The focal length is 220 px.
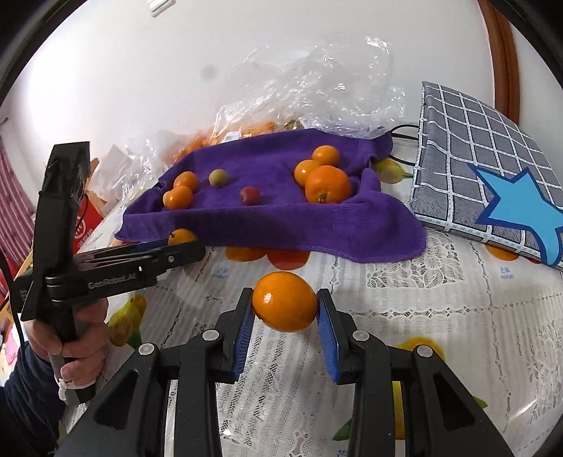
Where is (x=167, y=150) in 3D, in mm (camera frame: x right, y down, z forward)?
(-273, -207, 419)

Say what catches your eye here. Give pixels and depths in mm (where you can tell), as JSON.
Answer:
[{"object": "purple towel", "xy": [282, 225], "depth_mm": 175}, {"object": "lace tablecloth", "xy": [440, 299]}]

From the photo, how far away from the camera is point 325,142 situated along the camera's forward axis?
0.952 feet

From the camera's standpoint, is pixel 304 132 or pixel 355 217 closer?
pixel 355 217

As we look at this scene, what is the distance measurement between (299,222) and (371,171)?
84mm

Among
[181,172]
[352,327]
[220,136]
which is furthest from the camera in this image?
[220,136]

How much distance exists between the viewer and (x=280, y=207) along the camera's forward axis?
168 mm

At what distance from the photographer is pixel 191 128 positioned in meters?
0.539

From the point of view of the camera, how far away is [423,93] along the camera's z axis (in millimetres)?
257

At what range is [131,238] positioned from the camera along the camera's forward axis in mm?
263

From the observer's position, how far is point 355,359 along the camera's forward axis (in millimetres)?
66

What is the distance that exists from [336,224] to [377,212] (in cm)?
3.1

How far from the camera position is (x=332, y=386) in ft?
0.326

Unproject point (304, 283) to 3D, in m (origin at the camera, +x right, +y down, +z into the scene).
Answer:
(0.010, 0.023, 0.111)

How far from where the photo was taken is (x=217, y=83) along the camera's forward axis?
16.94 inches

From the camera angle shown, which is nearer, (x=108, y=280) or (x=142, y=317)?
(x=108, y=280)

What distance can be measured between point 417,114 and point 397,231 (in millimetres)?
416

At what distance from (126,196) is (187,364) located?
1.581 feet
